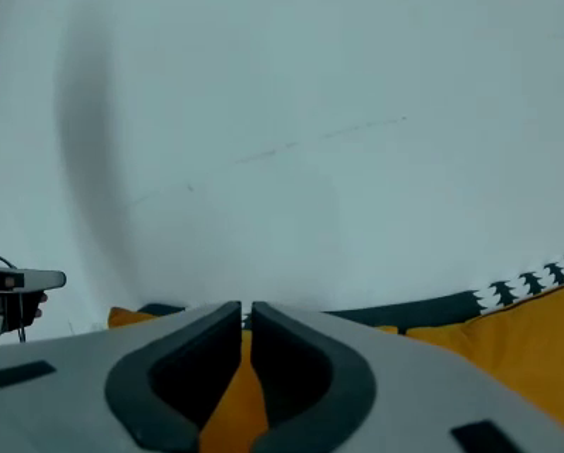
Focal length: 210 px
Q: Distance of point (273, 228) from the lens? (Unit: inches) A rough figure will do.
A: Looks like 13 in.
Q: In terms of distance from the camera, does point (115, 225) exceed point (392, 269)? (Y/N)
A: Y
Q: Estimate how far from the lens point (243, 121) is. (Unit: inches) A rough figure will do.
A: 10 in from the camera.
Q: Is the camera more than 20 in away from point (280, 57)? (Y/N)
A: N
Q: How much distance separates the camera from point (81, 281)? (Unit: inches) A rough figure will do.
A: About 23 in.
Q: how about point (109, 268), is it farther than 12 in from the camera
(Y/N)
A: Y
